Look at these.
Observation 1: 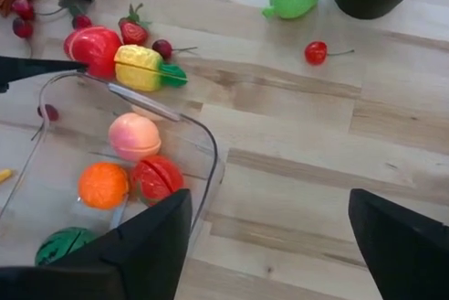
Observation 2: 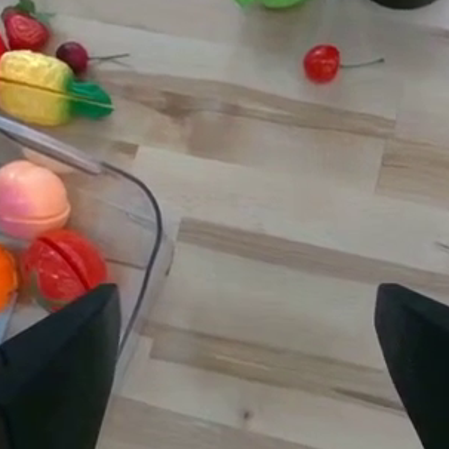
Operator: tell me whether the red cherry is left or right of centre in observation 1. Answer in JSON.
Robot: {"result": "right"}
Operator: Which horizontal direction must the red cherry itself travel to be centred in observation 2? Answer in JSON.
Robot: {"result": "left"}
